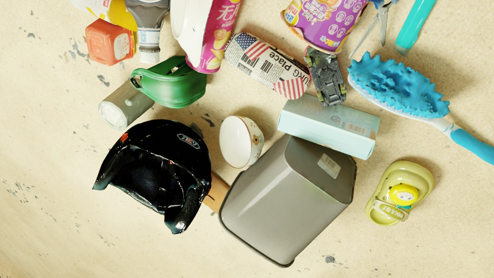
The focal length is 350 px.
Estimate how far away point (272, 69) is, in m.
0.59
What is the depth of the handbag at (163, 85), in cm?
70.0
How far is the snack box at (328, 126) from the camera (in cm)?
65.0
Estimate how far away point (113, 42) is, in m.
0.70
